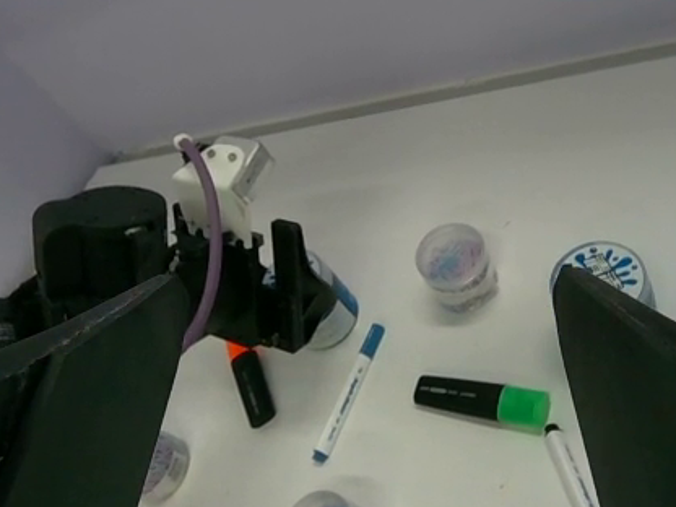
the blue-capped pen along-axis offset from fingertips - 0.182 m
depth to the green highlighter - 0.446 m
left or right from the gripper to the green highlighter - right
